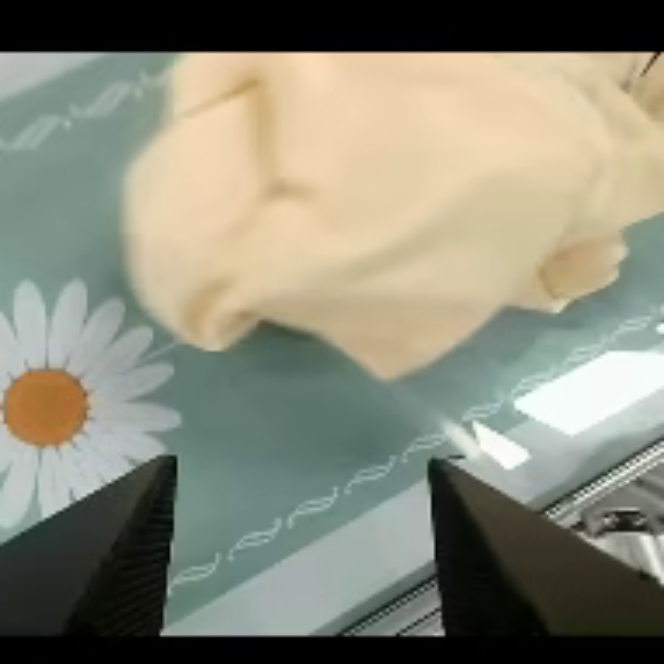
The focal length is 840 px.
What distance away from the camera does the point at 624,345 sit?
48.1 cm

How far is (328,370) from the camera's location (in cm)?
42.5

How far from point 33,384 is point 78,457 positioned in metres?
0.041

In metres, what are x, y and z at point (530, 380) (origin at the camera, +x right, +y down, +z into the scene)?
(0.110, 0.027, 0.464)

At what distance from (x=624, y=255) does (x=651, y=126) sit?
0.069m

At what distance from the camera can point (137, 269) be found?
1.268ft

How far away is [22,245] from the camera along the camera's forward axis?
0.372m

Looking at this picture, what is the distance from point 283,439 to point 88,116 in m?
0.180

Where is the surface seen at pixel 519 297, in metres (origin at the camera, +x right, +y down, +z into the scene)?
(0.100, -0.019, 0.449)

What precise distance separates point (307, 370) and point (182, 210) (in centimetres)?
10.3

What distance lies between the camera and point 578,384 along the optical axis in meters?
0.474

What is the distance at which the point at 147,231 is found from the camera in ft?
1.243

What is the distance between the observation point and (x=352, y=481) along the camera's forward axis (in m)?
0.437

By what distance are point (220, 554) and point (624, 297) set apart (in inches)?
10.40

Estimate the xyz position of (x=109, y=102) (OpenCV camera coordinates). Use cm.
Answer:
(-10.0, -10.4, 37.8)

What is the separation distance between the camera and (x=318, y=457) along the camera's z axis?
42.9cm

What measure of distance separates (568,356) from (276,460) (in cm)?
17.5

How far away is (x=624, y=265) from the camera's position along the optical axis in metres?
0.474
